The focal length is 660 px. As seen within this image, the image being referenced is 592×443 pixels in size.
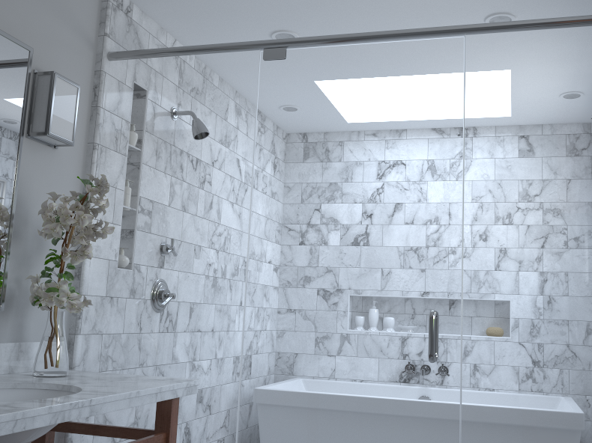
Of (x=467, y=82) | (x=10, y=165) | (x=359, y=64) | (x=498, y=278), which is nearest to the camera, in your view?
(x=10, y=165)

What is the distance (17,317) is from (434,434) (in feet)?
12.0

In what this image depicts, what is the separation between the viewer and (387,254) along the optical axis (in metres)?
6.79

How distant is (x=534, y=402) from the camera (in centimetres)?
586

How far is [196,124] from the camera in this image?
6.64 metres

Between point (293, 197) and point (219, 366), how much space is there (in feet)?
7.62

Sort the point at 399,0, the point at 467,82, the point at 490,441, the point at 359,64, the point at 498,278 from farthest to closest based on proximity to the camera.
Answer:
1. the point at 467,82
2. the point at 359,64
3. the point at 498,278
4. the point at 490,441
5. the point at 399,0

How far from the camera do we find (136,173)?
251 inches

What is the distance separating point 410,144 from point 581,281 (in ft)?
7.71

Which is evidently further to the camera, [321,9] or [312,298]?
[312,298]

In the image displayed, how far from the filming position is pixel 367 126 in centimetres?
761

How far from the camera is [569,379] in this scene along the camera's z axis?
5.99m

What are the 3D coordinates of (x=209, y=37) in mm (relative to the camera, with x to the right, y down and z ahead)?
(-452, -964, 3495)

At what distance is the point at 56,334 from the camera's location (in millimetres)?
2412

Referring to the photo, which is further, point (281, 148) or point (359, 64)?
point (281, 148)

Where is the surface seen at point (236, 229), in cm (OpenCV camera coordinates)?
(-59, 8, 667)

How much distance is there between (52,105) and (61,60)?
0.29m

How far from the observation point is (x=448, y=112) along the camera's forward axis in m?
7.38

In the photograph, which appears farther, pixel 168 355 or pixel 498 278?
pixel 498 278

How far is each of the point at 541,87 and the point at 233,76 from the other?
131 inches

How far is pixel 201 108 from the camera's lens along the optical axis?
7077 mm

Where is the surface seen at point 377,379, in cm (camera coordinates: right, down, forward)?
(76, 148, 618)

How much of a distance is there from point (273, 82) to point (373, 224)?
1.91 m
